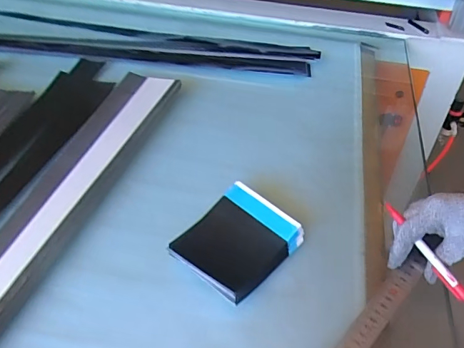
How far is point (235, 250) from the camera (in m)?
0.473
